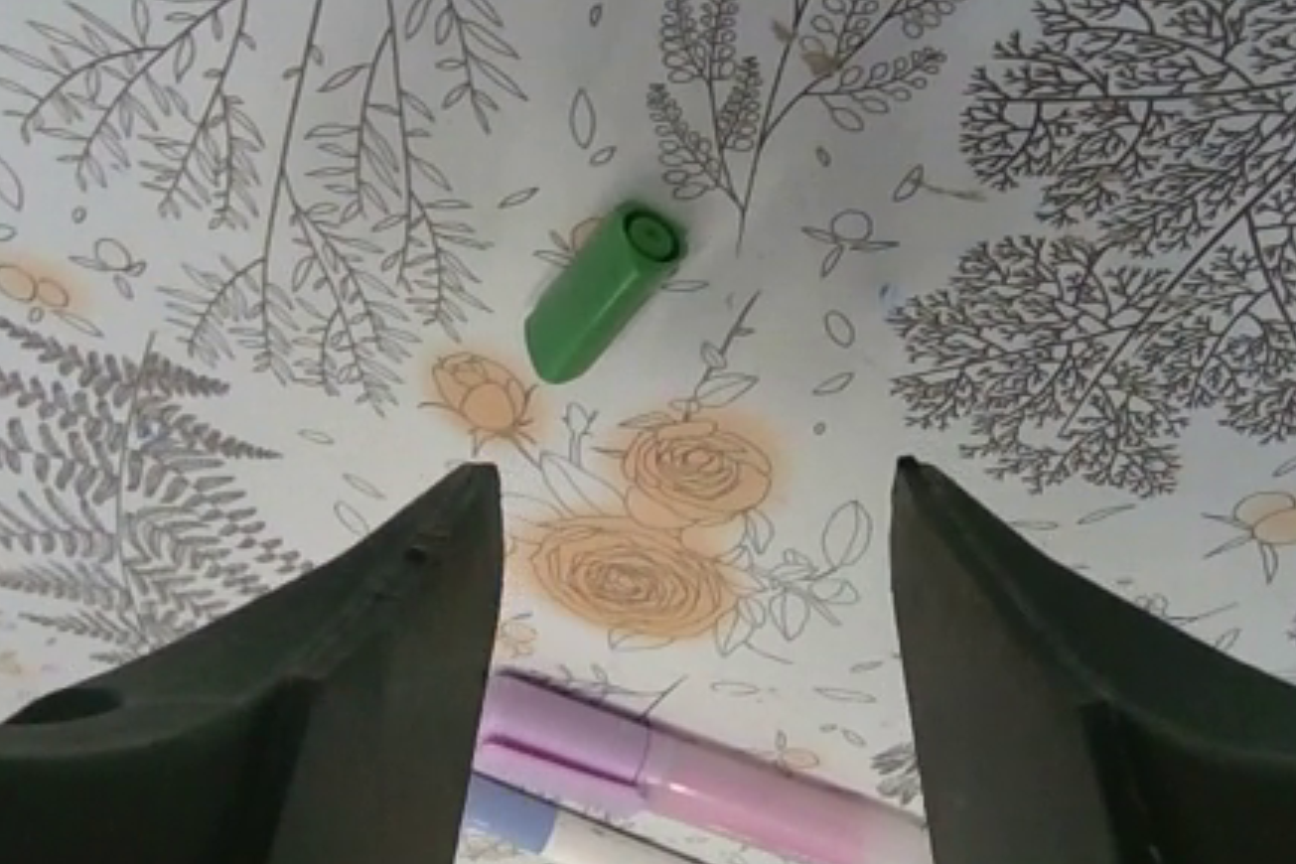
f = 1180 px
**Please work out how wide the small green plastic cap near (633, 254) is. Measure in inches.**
0.5 in

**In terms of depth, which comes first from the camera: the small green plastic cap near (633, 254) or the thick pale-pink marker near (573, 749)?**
The small green plastic cap

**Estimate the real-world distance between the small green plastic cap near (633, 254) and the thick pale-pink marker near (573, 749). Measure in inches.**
5.8 in

